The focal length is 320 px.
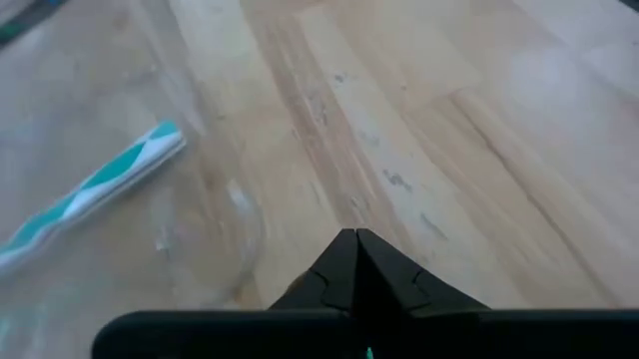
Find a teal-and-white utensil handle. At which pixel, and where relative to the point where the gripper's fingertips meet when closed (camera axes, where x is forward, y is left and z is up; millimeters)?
(95,189), offset (35, 113, 16)

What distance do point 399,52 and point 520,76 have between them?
58 millimetres

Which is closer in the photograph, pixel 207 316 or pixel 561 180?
pixel 207 316

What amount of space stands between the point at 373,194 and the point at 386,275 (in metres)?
0.06

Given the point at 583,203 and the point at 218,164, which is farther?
the point at 218,164

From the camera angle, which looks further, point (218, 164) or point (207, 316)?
point (218, 164)

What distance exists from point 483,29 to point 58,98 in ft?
0.81

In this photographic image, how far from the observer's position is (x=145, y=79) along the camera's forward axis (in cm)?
18.8

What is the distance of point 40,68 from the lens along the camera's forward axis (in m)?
0.21

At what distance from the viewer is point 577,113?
0.14 metres

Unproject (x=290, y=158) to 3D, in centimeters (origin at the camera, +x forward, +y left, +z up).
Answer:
(14.7, 1.4, 1.1)

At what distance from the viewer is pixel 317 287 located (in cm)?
6.6

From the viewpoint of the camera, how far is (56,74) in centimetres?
20.3

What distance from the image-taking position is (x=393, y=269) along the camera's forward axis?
0.07m

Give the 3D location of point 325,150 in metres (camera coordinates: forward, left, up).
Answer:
(0.146, -0.002, 0.015)

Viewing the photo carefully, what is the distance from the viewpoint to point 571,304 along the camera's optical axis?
4.05 inches

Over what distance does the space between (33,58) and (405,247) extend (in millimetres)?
267

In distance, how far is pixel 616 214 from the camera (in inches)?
4.47
